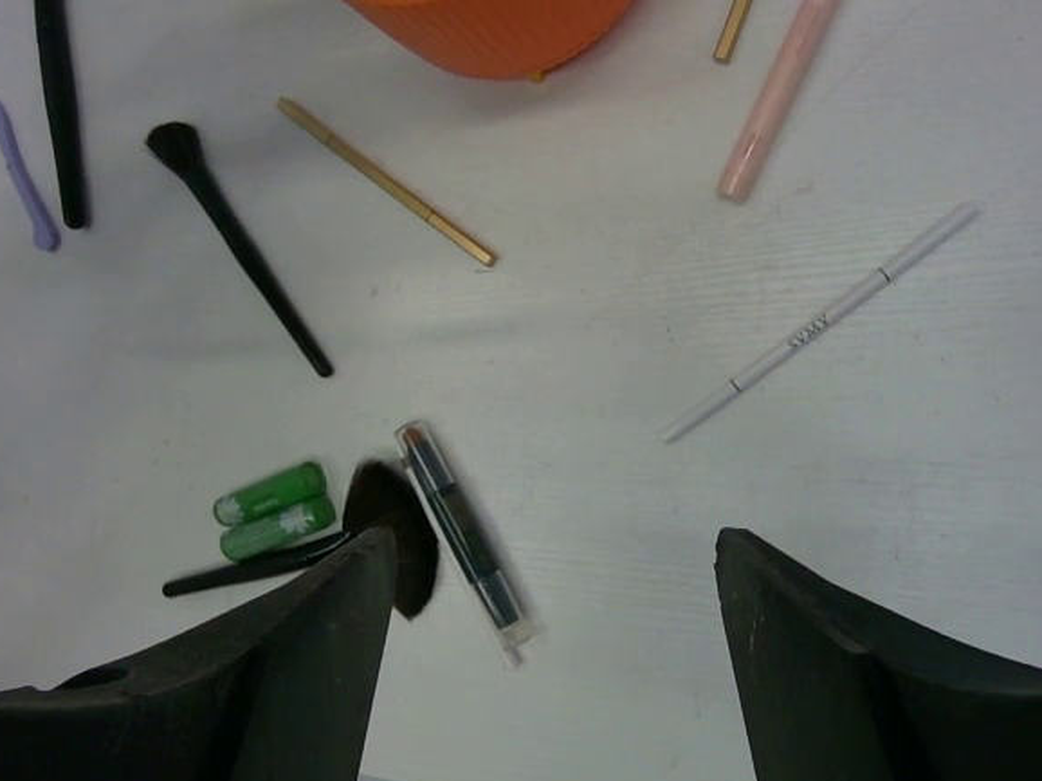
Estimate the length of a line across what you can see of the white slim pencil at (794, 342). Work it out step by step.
Real span ≈ 15.3 cm
Edges: (666, 439), (976, 206)
Span in the image = √((976 − 666)² + (439 − 206)²) = 388 px
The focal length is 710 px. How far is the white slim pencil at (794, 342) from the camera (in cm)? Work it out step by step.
Distance from the camera = focal length × real span / span in the image = 710 × 15.3 / 388 = 28.0 cm
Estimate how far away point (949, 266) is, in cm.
27.8
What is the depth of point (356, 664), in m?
0.120
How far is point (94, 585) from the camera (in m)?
0.452
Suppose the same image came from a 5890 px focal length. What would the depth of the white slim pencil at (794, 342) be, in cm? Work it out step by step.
Distance from the camera = focal length × real span / span in the image = 5890 × 15.3 / 388 = 232.3 cm
